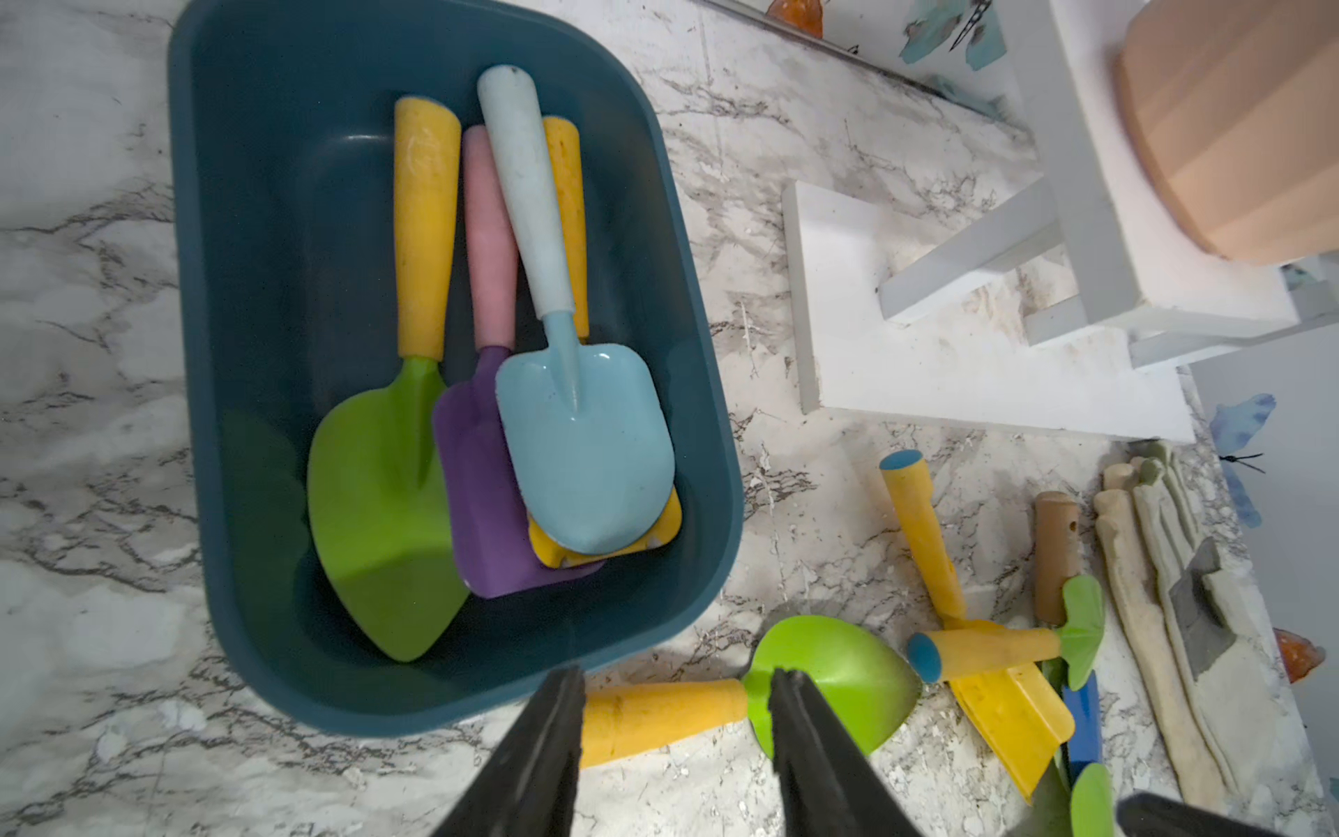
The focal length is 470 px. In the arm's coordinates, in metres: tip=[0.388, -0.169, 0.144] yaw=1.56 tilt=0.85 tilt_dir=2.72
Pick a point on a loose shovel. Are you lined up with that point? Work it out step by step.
Loose shovel: pixel (833, 674)
Spot straight below the gripper: (587, 646)
Gap right in the image: about 0.149 m
Gap up in the image: about -0.027 m
Image right, in the arm's axes = (cos(yaw), sin(yaw)) = (cos(1.56), sin(1.56)) = (0.011, 1.000)
Image up, in the arm's axes = (-sin(yaw), cos(yaw)) = (-1.000, 0.011)
Move = gap right * image right + gap up * image up = 0.149 * (0.011, 1.000) + (-0.027) * (-1.000, 0.011) = (0.029, 0.149) m
New position = tip + move = (0.388, -0.169) + (0.029, 0.149) = (0.417, -0.020) m
Distance to move = sqrt(0.029^2 + 0.149^2) = 0.152 m
Lined up (within 0.02 m)? 0.152 >= 0.02, so no
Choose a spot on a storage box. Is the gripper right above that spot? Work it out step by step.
Storage box: pixel (240, 218)
Spot straight below the gripper: (587, 646)
Gap right in the image: about -0.124 m
Gap up in the image: about 0.133 m
Image right, in the arm's axes = (cos(yaw), sin(yaw)) = (cos(1.56), sin(1.56)) = (0.011, 1.000)
Image up, in the arm's axes = (-sin(yaw), cos(yaw)) = (-1.000, 0.011)
Move = gap right * image right + gap up * image up = -0.124 * (0.011, 1.000) + 0.133 * (-1.000, 0.011) = (-0.134, -0.123) m
New position = tip + move = (0.388, -0.169) + (-0.134, -0.123) = (0.254, -0.292) m
Distance to move = sqrt((-0.134)^2 + (-0.123)^2) = 0.182 m
Lined up (within 0.02 m)? 0.182 >= 0.02, so no
